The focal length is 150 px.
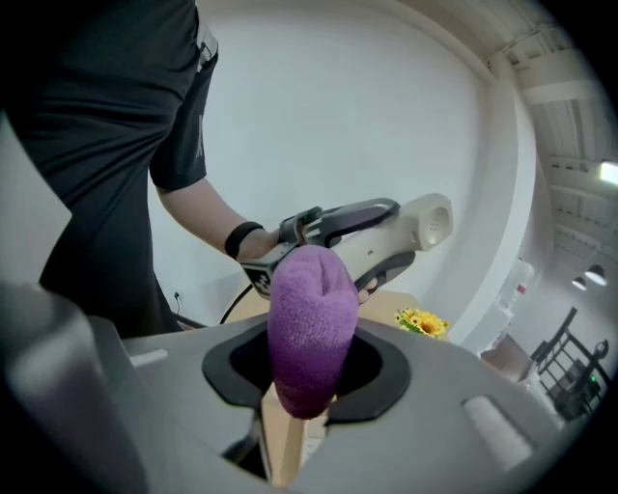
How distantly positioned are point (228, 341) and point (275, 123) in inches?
29.96

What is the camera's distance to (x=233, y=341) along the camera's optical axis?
0.063 m

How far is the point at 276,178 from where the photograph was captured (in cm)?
61.1

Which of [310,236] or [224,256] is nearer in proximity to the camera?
[310,236]

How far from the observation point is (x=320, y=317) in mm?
69

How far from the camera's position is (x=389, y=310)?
64.8 centimetres

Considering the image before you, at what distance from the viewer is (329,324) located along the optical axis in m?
0.069

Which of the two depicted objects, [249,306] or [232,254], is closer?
[232,254]

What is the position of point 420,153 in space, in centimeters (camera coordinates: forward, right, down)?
(58.0, 57.6, -47.2)

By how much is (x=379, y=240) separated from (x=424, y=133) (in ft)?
2.929

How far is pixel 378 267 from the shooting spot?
0.465 feet

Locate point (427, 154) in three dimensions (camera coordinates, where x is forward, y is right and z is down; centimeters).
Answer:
(57.9, 62.5, -47.8)

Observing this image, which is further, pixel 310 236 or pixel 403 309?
pixel 403 309

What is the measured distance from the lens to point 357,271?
0.134 metres

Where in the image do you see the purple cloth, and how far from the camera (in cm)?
[309, 328], 6.9 cm

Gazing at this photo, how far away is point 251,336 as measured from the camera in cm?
6.9

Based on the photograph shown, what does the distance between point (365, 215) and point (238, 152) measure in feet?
2.273

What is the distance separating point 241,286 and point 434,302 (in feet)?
4.325
